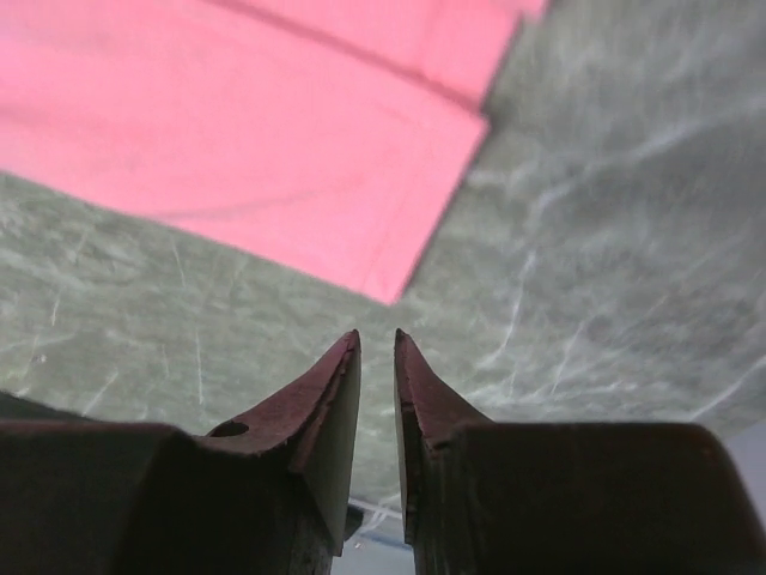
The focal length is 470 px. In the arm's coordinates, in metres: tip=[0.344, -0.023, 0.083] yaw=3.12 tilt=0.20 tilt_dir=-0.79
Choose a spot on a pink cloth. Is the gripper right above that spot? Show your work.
Pink cloth: pixel (224, 120)
Where the gripper would land: (405, 218)
Offset right in the image ≈ -0.072 m
Offset up in the image ≈ 0.039 m
Image right, in the arm's axes = (cos(yaw), sin(yaw)) = (cos(3.12), sin(3.12)) = (-1.000, 0.022)
Image up, in the arm's axes = (-sin(yaw), cos(yaw)) = (-0.022, -1.000)
Move = offset right * image right + offset up * image up = -0.072 * (-1.000, 0.022) + 0.039 * (-0.022, -1.000) = (0.071, -0.041) m
New position = tip + move = (0.344, -0.023) + (0.071, -0.041) = (0.415, -0.064) m
Length of the move = sqrt(0.071^2 + (-0.041)^2) = 0.082 m
Lined up (within 0.02 m)? 0.082 >= 0.02, so no
